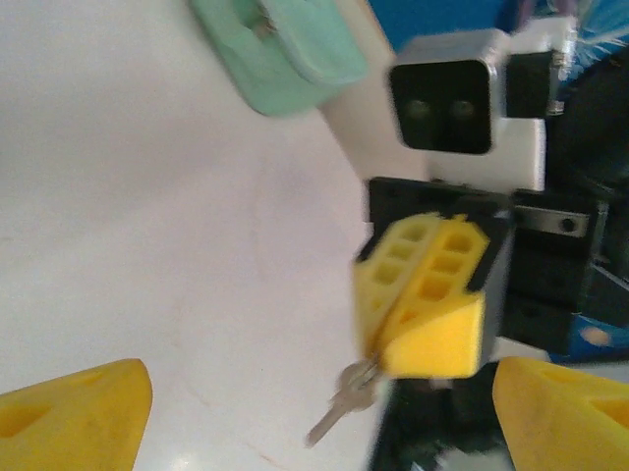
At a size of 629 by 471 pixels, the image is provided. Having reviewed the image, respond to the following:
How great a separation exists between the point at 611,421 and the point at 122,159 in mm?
335

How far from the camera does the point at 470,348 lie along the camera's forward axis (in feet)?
0.423

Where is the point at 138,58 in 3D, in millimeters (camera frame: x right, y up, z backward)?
(-166, 166, -359)

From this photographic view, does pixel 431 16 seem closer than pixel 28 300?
No

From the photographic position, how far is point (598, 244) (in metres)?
0.159

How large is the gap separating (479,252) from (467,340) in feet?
0.109

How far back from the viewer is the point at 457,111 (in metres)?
0.150

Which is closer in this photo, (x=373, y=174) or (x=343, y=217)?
(x=343, y=217)

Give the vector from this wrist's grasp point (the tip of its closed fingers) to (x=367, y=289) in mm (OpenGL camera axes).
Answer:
(18, 15, -49)

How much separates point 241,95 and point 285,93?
0.177ft

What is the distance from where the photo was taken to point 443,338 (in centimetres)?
12.6

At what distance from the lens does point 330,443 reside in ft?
1.268

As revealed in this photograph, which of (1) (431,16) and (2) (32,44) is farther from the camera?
(1) (431,16)

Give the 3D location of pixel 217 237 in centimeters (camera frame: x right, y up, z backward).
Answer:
(-9.1, -0.3, -36.2)

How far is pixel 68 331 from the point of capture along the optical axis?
9.43 inches

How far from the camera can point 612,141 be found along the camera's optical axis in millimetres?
188

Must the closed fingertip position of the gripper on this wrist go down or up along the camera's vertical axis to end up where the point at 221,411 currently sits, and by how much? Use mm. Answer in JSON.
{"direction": "down", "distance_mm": 105}

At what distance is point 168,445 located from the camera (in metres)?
0.263

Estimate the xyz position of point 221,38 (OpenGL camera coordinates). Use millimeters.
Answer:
(-104, 218, -427)

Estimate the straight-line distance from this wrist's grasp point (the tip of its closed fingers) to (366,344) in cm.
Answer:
3.9

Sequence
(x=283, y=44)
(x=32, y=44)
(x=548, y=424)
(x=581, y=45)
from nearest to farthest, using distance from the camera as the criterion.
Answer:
(x=548, y=424) < (x=32, y=44) < (x=283, y=44) < (x=581, y=45)

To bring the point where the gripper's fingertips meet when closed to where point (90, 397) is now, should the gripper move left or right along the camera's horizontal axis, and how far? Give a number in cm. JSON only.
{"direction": "left", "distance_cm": 4.4}

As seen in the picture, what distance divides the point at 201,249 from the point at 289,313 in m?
0.118

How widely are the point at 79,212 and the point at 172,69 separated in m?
0.196

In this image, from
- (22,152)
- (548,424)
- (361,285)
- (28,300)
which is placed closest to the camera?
(548,424)

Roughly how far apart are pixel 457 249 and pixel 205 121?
0.328 meters

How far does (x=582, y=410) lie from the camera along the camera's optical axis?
65mm
